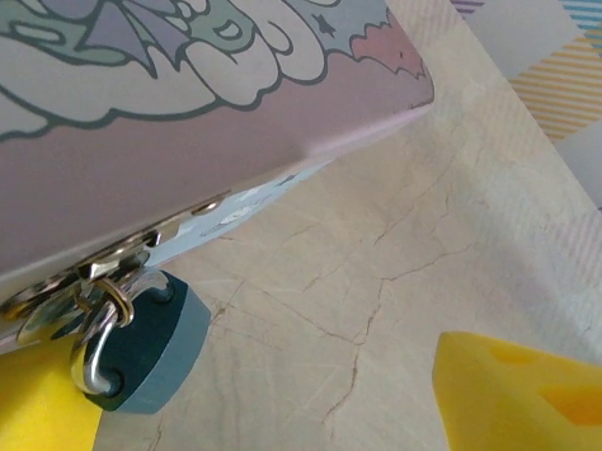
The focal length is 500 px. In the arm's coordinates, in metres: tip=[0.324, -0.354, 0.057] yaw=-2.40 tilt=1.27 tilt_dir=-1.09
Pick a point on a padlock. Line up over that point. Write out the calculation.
Padlock: pixel (155, 355)
Spot straight below the gripper: (160, 408)
Error right in the picture ≈ -0.021 m
Error up in the picture ≈ -0.002 m
Picture right, in the arm's axes = (cos(yaw), sin(yaw)) = (cos(-2.40), sin(-2.40)) = (-0.737, -0.675)
Picture up, in the arm's axes = (-sin(yaw), cos(yaw)) = (0.675, -0.737)
Move = error right × picture right + error up × picture up = -0.021 × (-0.737, -0.675) + (-0.002) × (0.675, -0.737) = (0.014, 0.016) m
New position = tip + move = (0.324, -0.354) + (0.014, 0.016) = (0.338, -0.338) m
Distance to move = √(0.014² + 0.016²) = 0.021 m
Lined up before the move (within 0.02 m)? 0.021 ≥ 0.02, so no
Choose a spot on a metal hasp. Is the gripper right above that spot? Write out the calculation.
Metal hasp: pixel (75, 291)
Spot straight below the gripper: (160, 408)
Error right in the picture ≈ -0.040 m
Error up in the picture ≈ 0.000 m
Picture right, in the arm's axes = (cos(yaw), sin(yaw)) = (cos(-2.40), sin(-2.40)) = (-0.737, -0.675)
Picture up, in the arm's axes = (-sin(yaw), cos(yaw)) = (0.675, -0.737)
Move = error right × picture right + error up × picture up = -0.040 × (-0.737, -0.675) + 0.000 × (0.675, -0.737) = (0.029, 0.027) m
New position = tip + move = (0.324, -0.354) + (0.029, 0.027) = (0.353, -0.327) m
Distance to move = √(0.029² + 0.027²) = 0.040 m
Lined up (within 0.02 m)? 0.040 ≥ 0.02, so no
